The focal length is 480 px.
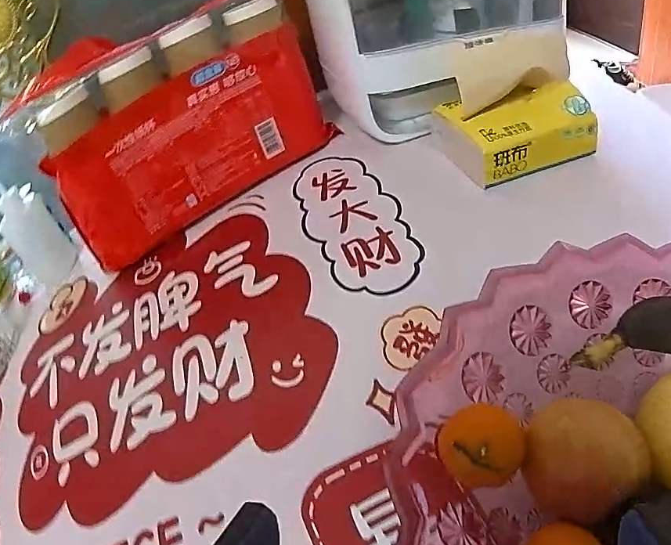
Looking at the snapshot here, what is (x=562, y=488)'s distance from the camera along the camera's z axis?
0.178 meters

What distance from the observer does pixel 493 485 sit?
189 millimetres

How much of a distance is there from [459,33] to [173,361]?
1.294ft

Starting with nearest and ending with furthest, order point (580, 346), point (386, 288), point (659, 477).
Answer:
1. point (659, 477)
2. point (580, 346)
3. point (386, 288)

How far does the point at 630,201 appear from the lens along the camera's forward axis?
37.3 cm

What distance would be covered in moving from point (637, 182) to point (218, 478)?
0.438m

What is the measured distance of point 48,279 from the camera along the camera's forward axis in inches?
20.75

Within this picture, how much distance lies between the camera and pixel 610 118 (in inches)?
18.66

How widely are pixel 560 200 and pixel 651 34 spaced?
192.1cm

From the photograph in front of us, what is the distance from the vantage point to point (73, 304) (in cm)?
48.5

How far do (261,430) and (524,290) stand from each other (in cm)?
19.1

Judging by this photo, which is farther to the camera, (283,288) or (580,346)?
(283,288)

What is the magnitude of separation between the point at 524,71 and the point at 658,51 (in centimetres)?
185.6

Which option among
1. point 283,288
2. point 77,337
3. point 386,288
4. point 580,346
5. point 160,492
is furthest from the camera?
point 77,337

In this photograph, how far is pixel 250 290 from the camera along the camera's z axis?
40.7cm

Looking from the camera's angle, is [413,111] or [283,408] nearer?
[283,408]

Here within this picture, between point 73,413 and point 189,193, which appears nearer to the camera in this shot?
point 73,413

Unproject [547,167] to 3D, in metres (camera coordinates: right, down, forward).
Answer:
(0.196, -0.109, 0.427)

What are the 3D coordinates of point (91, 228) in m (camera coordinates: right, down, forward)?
(-0.248, -0.056, 0.445)

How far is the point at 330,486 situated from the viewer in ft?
0.881

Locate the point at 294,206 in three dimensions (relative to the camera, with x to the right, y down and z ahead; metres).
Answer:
(-0.042, -0.066, 0.475)

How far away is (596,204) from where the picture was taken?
0.379m

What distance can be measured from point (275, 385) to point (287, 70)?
320 millimetres
